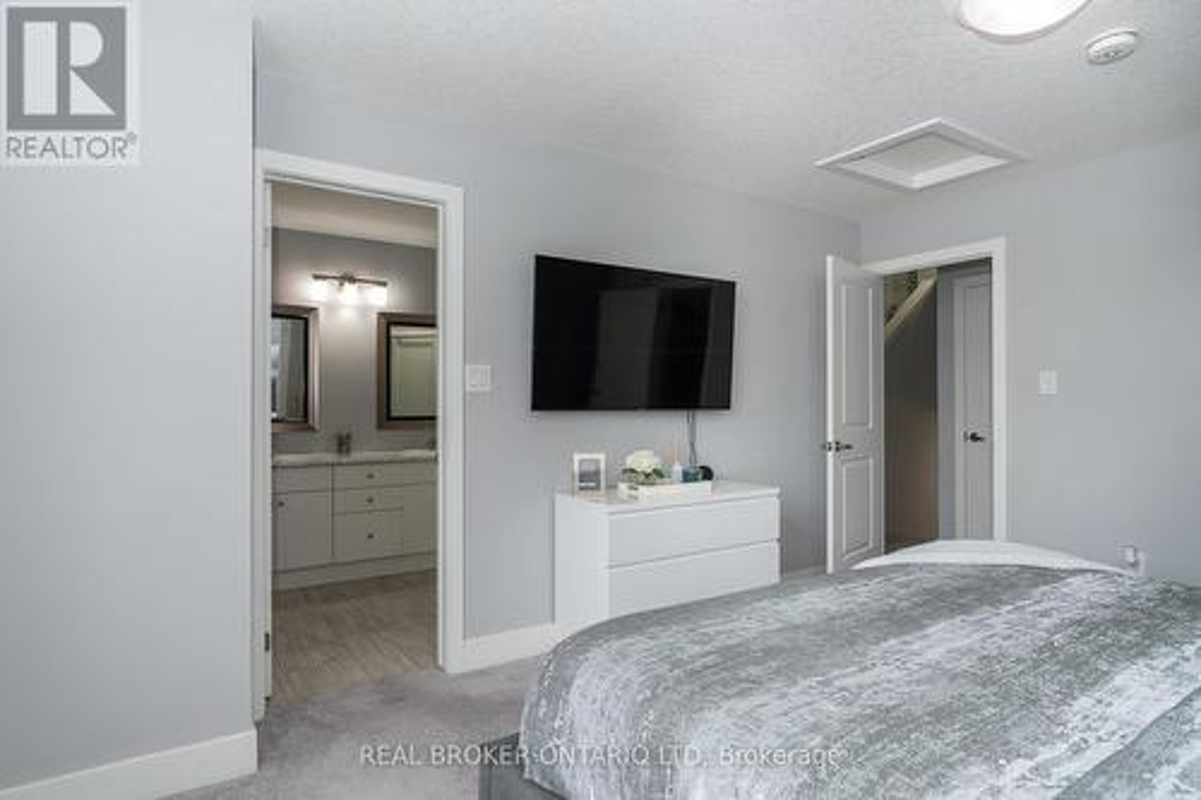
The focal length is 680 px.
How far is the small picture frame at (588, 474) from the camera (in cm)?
335.2
